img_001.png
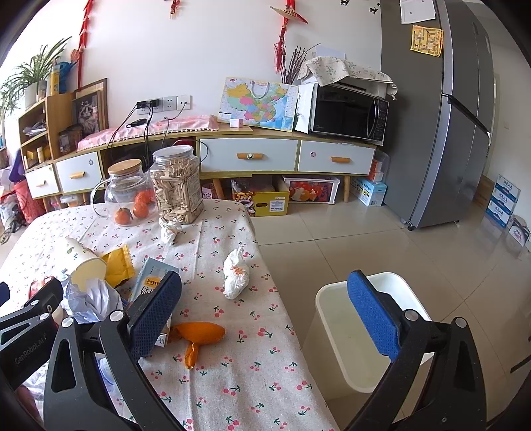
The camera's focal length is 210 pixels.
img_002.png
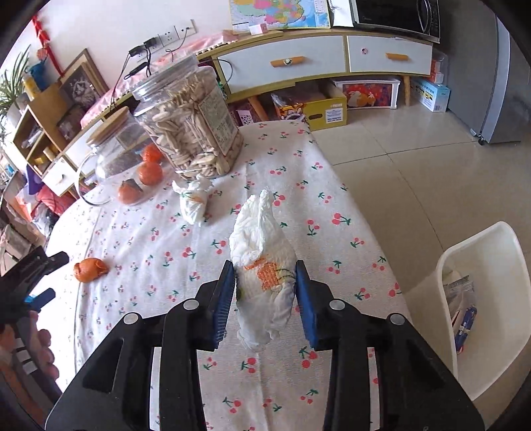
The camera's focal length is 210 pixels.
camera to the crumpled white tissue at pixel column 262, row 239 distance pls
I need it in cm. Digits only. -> 11.3
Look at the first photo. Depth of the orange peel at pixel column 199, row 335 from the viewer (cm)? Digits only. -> 19.4
